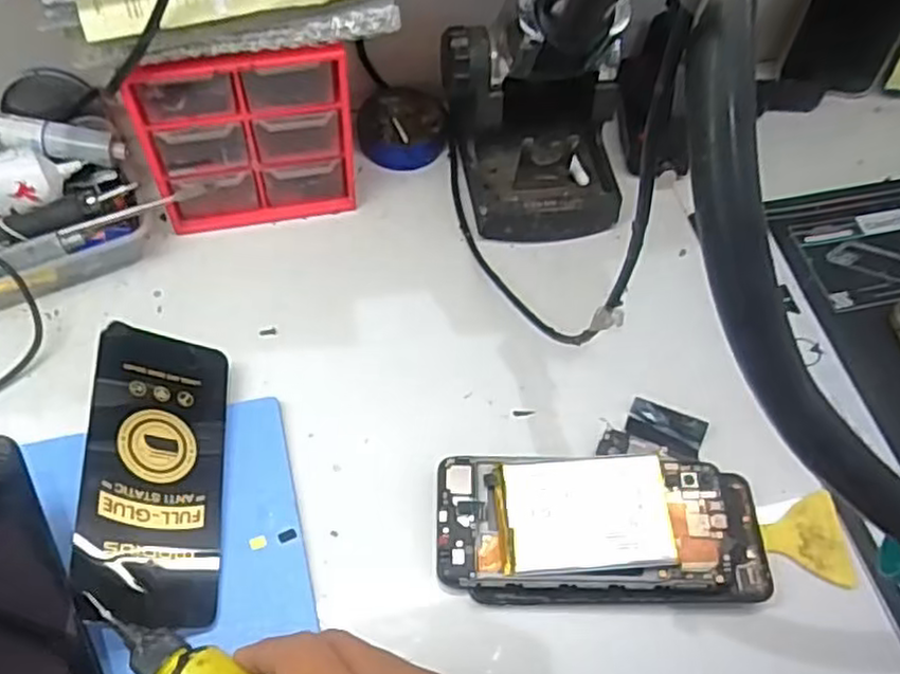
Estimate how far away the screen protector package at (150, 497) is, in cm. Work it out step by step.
Edges: (175, 338), (138, 628)
Real size across the view ≈ 15.2 cm
Size in pixels = √((175 − 138)² + (628 − 338)²) = 292 px
Focal length ≈ 730 px
Distance from the camera = focal length × real size / size in pixels = 730 × 15.2 / 292 = 38.0 cm
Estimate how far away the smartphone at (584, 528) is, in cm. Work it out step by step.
Edges: (436, 532), (761, 530)
Real size across the view ≈ 17.7 cm
Size in pixels = √((761 − 436)² + (532 − 530)²) = 325 px
Distance from the camera = focal length × real size / size in pixels = 730 × 17.7 / 325 = 39.8 cm
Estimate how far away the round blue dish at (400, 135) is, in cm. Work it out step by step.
Edges: (355, 129), (445, 129)
Real size across the view ≈ 6.5 cm
Size in pixels = 445 − 355 = 90 px
Distance from the camera = focal length × real size / size in pixels = 730 × 6.5 / 90 = 52.7 cm
